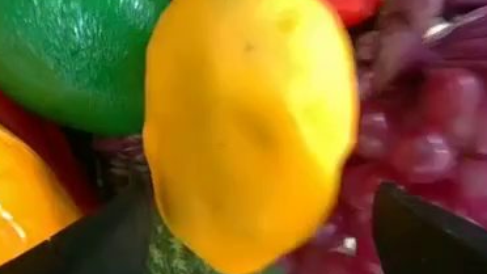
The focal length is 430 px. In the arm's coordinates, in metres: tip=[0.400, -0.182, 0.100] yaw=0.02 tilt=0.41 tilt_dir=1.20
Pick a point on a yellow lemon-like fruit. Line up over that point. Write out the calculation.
Yellow lemon-like fruit: at (246, 117)
Spot straight below the gripper: (270, 207)
Offset right in the picture ≈ -0.010 m
Offset up in the picture ≈ 0.022 m
Picture right, in the arm's axes = (cos(yaw), sin(yaw)) = (cos(0.02), sin(0.02)) = (1.000, 0.020)
Picture up, in the arm's axes = (-sin(yaw), cos(yaw)) = (-0.020, 1.000)
Move = offset right × picture right + offset up × picture up = -0.010 × (1.000, 0.020) + 0.022 × (-0.020, 1.000) = (-0.010, 0.022) m
Goal = tip + move = (0.400, -0.182) + (-0.010, 0.022) = (0.390, -0.160) m
Distance to move = √((-0.010)² + 0.022²) = 0.024 m
Lined up before moving (within 0.02 m)? 0.024 ≥ 0.02, so no
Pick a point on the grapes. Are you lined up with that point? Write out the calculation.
Grapes: at (430, 138)
Spot straight below the gripper: (270, 207)
Offset right in the picture ≈ 0.047 m
Offset up in the picture ≈ 0.019 m
Picture right, in the arm's axes = (cos(yaw), sin(yaw)) = (cos(0.02), sin(0.02)) = (1.000, 0.020)
Picture up, in the arm's axes = (-sin(yaw), cos(yaw)) = (-0.020, 1.000)
Move = offset right × picture right + offset up × picture up = 0.047 × (1.000, 0.020) + 0.019 × (-0.020, 1.000) = (0.047, 0.020) m
Goal = tip + move = (0.400, -0.182) + (0.047, 0.020) = (0.447, -0.162) m
Distance to move = √(0.047² + 0.020²) = 0.051 m
Lined up (within 0.02 m)? 0.051 ≥ 0.02, so no
